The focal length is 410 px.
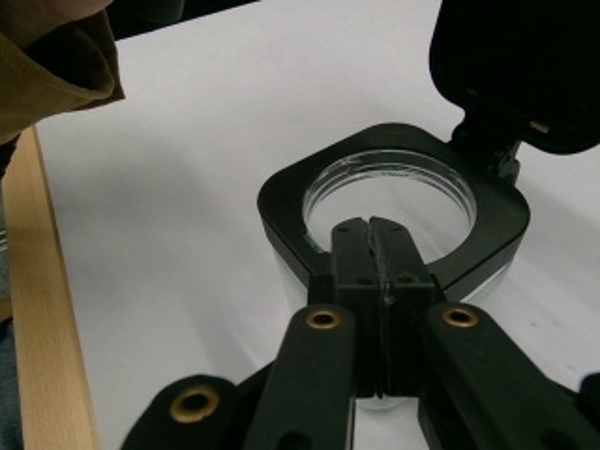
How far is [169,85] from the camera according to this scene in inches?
14.76

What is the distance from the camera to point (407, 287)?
0.073 meters

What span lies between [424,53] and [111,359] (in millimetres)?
343

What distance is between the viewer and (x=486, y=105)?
138 millimetres

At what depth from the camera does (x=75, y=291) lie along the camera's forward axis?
0.231 meters

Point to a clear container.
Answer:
(394, 201)

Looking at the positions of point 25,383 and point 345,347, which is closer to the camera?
point 345,347

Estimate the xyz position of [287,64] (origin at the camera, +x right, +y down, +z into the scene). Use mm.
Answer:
(-11, -148, 378)

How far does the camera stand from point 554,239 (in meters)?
0.210

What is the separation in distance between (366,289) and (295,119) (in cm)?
25.9

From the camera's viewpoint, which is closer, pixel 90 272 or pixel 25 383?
pixel 25 383

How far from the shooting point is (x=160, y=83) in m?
0.378

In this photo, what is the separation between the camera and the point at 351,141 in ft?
0.517

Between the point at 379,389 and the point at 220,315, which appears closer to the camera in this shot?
the point at 379,389

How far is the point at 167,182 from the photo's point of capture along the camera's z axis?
28.4cm

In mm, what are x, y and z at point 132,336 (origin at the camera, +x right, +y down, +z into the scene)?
(-82, 55, 207)

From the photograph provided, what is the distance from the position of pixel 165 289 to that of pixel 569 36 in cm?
20.7

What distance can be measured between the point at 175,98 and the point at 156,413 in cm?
34.2
